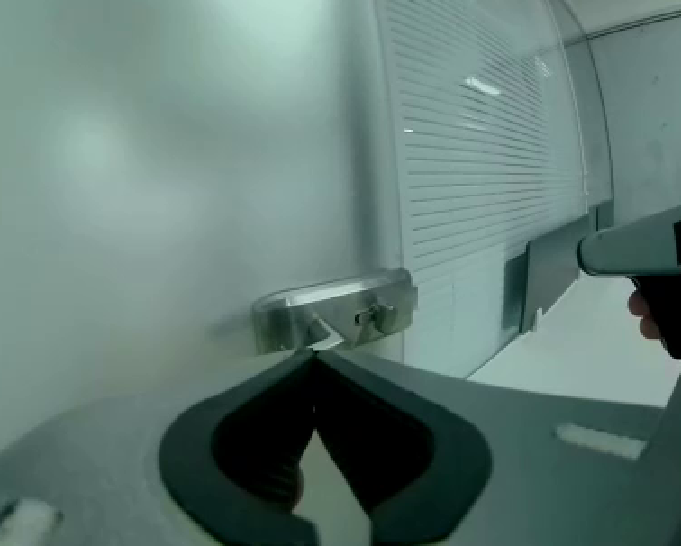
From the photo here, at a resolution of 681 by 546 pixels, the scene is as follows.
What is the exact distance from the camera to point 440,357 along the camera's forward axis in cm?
52.3

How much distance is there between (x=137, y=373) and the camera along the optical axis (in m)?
0.237

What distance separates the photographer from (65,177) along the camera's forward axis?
16.0cm

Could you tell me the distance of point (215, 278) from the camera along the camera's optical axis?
0.264 metres

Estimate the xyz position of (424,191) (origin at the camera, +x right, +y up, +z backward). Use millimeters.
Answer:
(133, 123, -408)

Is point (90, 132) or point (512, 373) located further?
point (512, 373)

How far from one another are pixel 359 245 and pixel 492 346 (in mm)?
508

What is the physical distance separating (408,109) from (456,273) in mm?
307

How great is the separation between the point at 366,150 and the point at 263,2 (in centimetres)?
22.9

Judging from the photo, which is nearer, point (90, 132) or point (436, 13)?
point (90, 132)

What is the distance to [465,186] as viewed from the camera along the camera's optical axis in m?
0.479

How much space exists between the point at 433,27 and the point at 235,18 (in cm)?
36.8

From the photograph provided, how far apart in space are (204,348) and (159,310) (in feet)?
0.211

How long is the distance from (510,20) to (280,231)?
0.969 metres

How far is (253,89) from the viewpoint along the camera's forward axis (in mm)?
238

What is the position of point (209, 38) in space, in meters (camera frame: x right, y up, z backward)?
(-0.133, 0.241, -0.197)

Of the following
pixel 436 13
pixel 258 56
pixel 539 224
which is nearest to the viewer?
pixel 258 56

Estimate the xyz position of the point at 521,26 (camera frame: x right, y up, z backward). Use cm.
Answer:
(64.9, 78.3, -60.6)

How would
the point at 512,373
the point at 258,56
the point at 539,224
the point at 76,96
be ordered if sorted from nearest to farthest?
the point at 76,96
the point at 258,56
the point at 512,373
the point at 539,224

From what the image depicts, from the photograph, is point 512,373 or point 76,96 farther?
point 512,373

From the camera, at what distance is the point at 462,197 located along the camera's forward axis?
47.7cm

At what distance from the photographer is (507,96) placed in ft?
1.808

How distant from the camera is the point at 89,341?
203 millimetres
